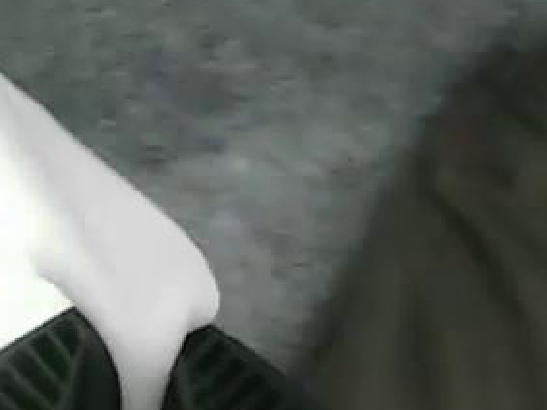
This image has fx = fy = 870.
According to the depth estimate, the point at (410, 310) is 24.5 centimeters from the camera.
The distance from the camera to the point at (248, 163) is 24.3 centimeters.
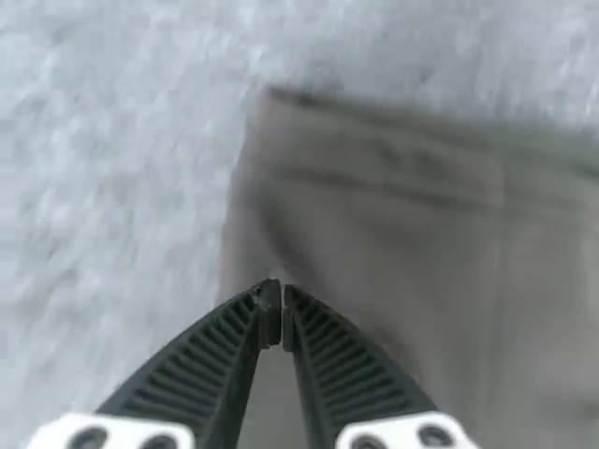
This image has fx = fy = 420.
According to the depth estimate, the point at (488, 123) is 16.6 centimeters from the camera.
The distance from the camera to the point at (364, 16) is 15.9 centimeters.
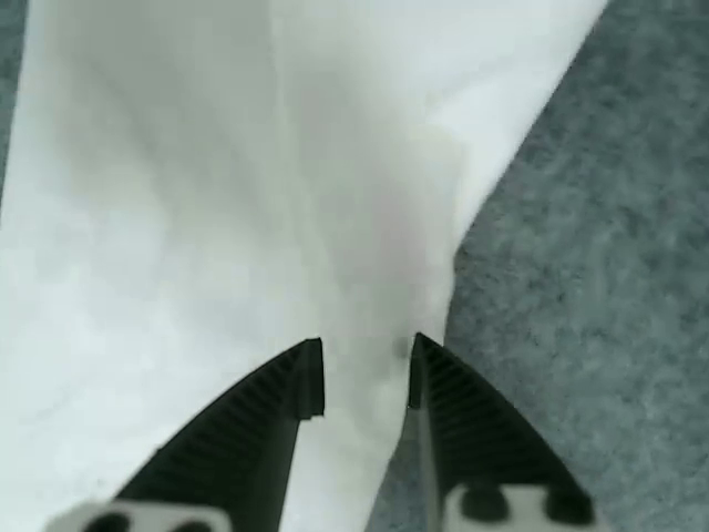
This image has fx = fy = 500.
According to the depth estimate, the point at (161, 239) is 15.8 centimeters from the camera.
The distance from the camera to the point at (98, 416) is 18.3 centimeters.
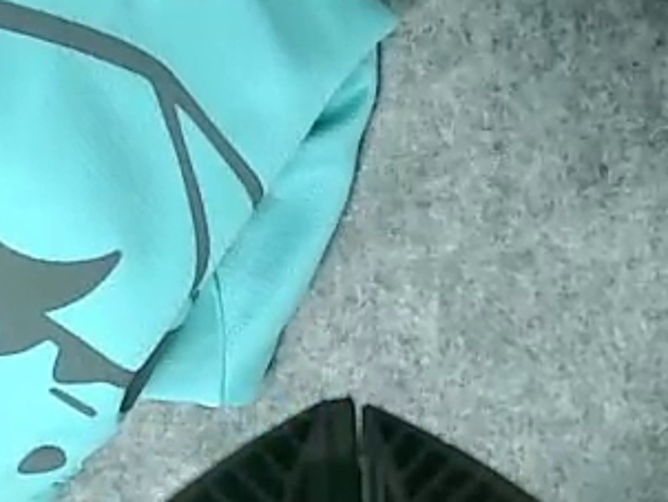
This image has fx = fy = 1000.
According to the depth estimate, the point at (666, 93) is 20.7 centimeters from the camera.
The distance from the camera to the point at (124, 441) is 24.0 centimeters.
